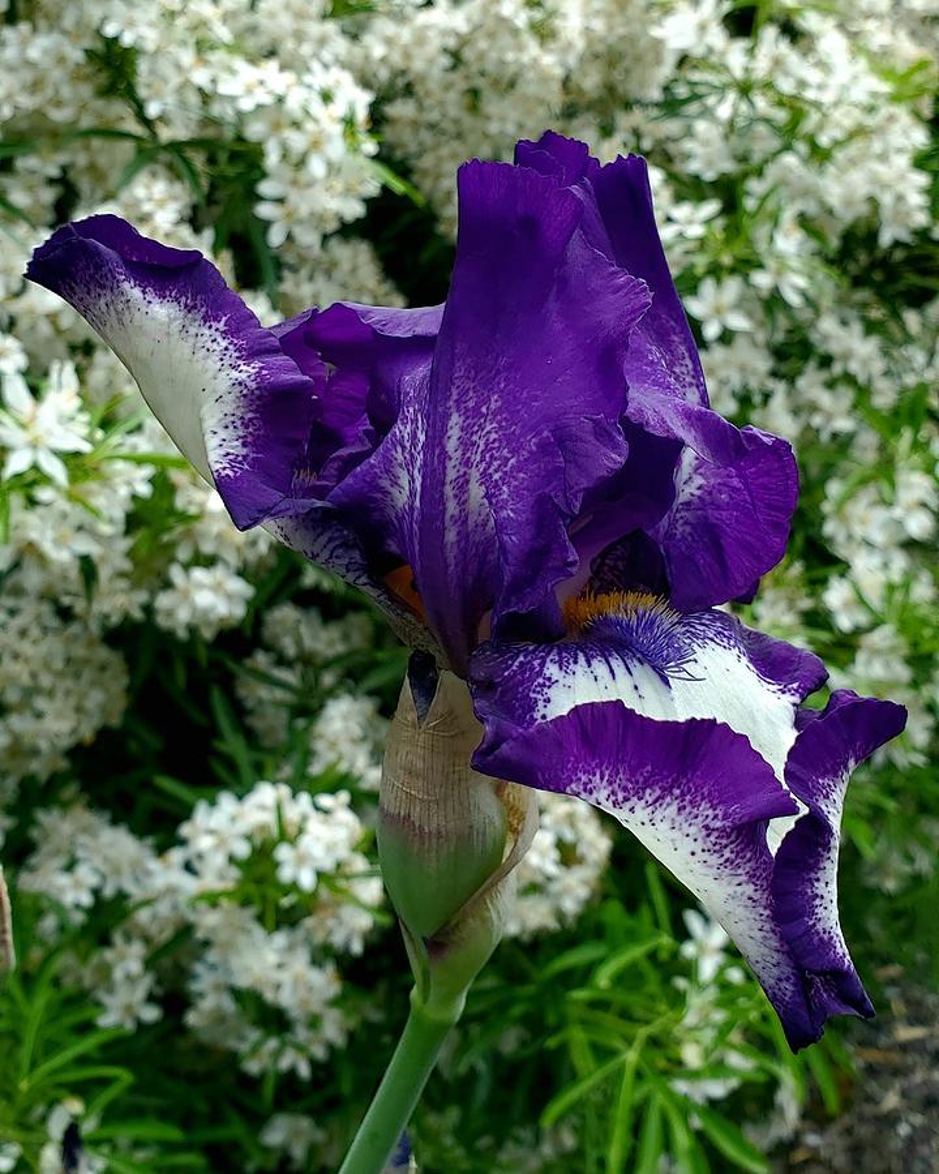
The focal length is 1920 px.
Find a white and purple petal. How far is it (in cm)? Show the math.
Position in the image: (680, 817)
Edge pixels: (573, 710), (815, 1036)
Apparent size = sqrt((815 - 573)**2 + (1036 - 710)**2) = 406 px
True size ~ 5.7 cm
Distance from the camera = focal length * true size / apparent size = 1920 * 5.7 / 406 = 27.0 cm
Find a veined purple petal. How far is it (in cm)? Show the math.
Position in the image: (506, 408)
Edge pixels: (455, 667), (553, 178)
Apparent size = sqrt((553 - 455)**2 + (667 - 178)**2) = 499 px
True size ~ 7.4 cm
Distance from the camera = focal length * true size / apparent size = 1920 * 7.4 / 499 = 28.5 cm
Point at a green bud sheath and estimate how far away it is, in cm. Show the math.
Position in the image: (446, 835)
Edge pixels: (433, 671), (457, 997)
Apparent size = sqrt((457 - 433)**2 + (997 - 671)**2) = 327 px
True size ~ 5.2 cm
Distance from the camera = focal length * true size / apparent size = 1920 * 5.2 / 327 = 30.5 cm
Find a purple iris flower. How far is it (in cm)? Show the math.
Position in the image: (537, 525)
Edge pixels: (114, 218), (870, 1014)
Apparent size = sqrt((870 - 114)**2 + (1014 - 218)**2) = 1098 px
True size ~ 16.8 cm
Distance from the camera = focal length * true size / apparent size = 1920 * 16.8 / 1098 = 29.4 cm
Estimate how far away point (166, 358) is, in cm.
30.1
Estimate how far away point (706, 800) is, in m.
0.268
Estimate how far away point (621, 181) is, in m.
0.315
